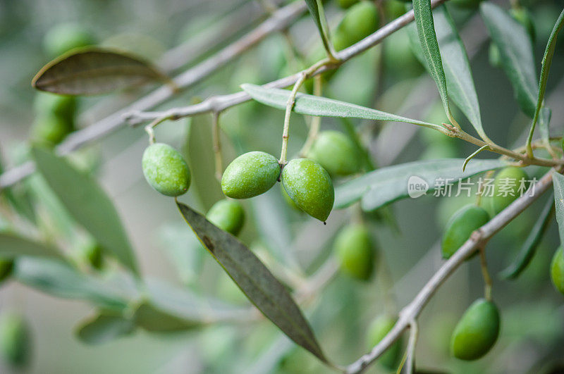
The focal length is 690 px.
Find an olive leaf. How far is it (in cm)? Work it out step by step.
Location: (323, 106)
Endpoints: (241, 87), (441, 127)
Size in pixels = sqrt((441 - 241)^2 + (127 - 87)^2) = 204 px
Physical size ≈ 5.7 cm
Distance from the camera = focal length * physical size / size in pixels = 690 * 5.7 / 204 = 19.3 cm
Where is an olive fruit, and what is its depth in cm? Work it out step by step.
Location: (309, 187)
Endpoints: (291, 160), (328, 215)
Size in pixels = sqrt((328 - 291)^2 + (215 - 160)^2) = 66 px
Physical size ≈ 1.8 cm
Distance from the camera = focal length * physical size / size in pixels = 690 * 1.8 / 66 = 18.8 cm
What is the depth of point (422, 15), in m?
0.185
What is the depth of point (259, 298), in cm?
20.8
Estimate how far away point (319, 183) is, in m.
0.183
